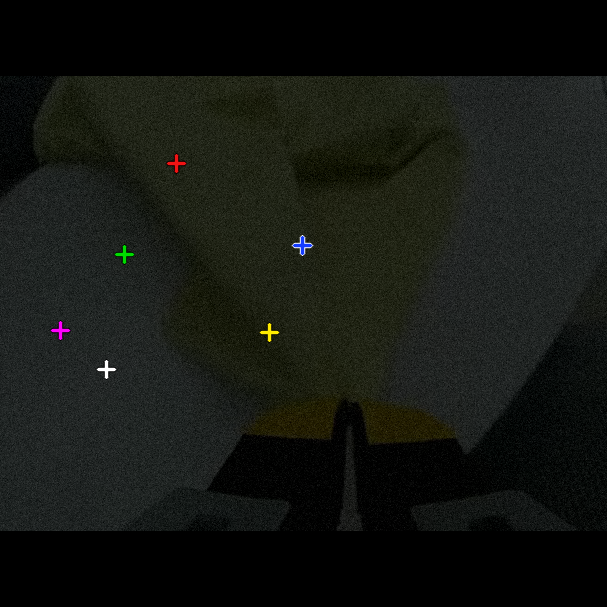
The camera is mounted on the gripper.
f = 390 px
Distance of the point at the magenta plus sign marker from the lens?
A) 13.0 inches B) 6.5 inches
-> B
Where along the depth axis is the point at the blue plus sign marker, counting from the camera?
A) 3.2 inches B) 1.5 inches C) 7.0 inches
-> C
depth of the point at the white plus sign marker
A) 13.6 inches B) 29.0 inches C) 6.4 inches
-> C
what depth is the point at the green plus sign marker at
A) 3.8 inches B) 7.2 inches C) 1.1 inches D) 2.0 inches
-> B
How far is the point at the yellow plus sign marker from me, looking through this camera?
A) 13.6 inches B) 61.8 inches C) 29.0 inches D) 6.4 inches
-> D
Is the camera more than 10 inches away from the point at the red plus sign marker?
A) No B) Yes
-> A
